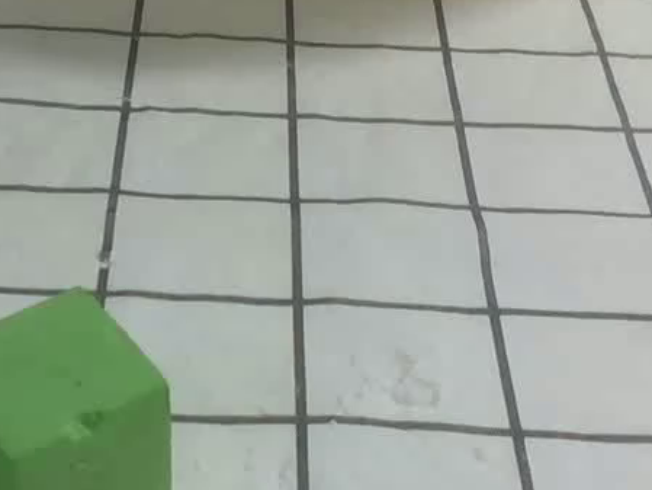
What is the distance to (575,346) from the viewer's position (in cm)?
32.1

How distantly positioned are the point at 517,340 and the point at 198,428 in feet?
0.270

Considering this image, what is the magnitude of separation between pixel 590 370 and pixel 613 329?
1.7cm

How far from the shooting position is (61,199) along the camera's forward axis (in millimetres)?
347

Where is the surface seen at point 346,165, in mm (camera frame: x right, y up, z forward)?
(5, 22, 370)

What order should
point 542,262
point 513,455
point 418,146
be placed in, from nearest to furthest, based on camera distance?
point 513,455 → point 542,262 → point 418,146

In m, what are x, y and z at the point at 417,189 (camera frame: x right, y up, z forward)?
(0.025, 0.015, 0.364)

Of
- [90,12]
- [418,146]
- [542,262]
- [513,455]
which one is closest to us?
[513,455]

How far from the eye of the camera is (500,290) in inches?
13.16

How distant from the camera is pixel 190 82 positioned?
0.394 metres

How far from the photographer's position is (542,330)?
324 millimetres

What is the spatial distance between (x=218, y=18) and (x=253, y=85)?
3.8cm

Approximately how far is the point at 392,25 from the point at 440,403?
0.165 meters

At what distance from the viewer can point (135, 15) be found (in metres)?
0.421

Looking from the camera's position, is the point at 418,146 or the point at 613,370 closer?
the point at 613,370

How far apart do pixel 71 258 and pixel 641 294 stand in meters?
0.143

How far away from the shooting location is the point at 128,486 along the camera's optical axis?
260 millimetres

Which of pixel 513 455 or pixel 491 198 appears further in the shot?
pixel 491 198

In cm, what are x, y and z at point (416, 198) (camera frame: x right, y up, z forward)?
(2.4, 1.2, 36.0)

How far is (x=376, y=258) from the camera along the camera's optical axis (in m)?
0.340

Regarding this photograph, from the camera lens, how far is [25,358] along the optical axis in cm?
25.1

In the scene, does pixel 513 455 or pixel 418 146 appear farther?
pixel 418 146

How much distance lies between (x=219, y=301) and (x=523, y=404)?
7.7 centimetres
